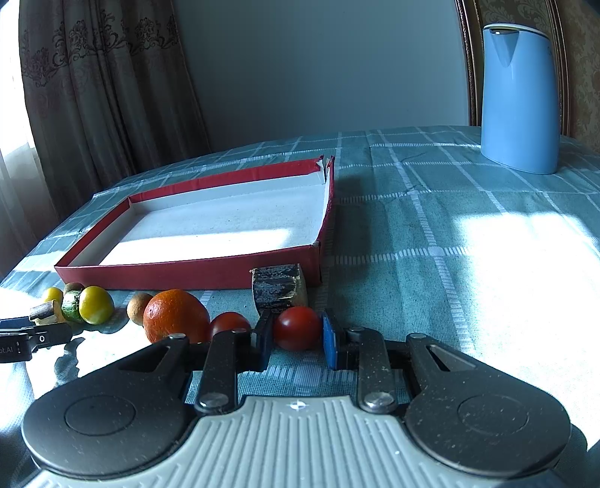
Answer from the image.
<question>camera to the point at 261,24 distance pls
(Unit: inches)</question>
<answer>Estimated at 35.6 inches.</answer>
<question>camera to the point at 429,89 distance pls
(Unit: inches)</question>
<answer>Estimated at 32.4 inches.</answer>
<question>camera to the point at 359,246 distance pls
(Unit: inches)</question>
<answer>Estimated at 9.1 inches.</answer>
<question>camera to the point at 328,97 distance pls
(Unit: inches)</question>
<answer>Estimated at 39.8 inches.</answer>
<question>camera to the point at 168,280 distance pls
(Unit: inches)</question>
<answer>Estimated at 8.6 inches.</answer>
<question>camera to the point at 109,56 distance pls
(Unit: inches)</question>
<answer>Estimated at 29.1 inches.</answer>
